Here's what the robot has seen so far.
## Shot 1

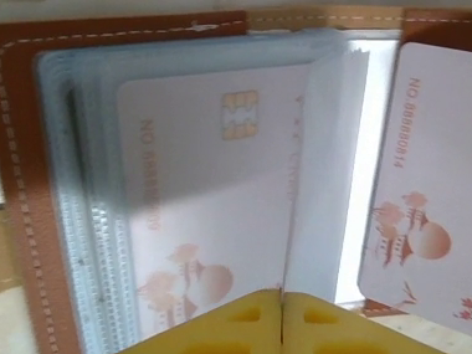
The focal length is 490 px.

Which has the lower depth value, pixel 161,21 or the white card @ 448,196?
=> pixel 161,21
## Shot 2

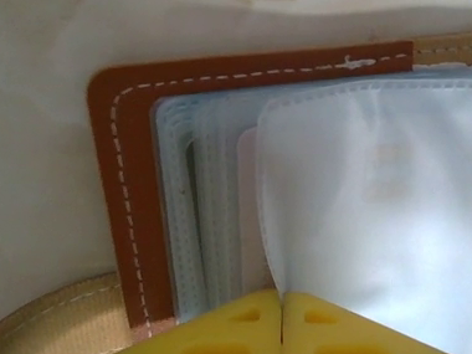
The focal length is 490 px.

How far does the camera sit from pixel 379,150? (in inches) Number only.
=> 3.2
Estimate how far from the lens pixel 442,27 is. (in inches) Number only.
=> 3.5
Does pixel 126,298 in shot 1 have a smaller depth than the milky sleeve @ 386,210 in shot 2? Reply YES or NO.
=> NO
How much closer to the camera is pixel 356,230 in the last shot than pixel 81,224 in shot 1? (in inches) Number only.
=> 1.2
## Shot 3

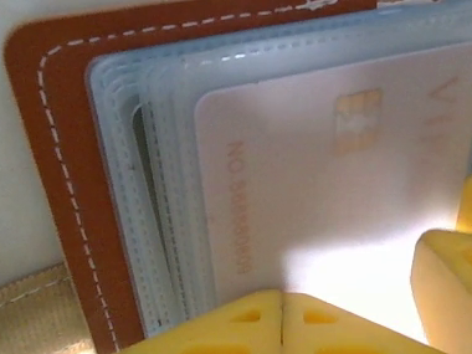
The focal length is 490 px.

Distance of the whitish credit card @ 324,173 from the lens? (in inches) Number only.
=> 3.2
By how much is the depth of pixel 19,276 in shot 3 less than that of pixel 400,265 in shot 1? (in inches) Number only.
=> 2.5
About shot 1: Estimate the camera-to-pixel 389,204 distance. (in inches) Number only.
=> 5.7
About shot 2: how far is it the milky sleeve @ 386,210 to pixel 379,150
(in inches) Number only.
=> 0.5
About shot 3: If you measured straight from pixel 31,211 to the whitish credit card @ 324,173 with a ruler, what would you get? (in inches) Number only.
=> 1.9
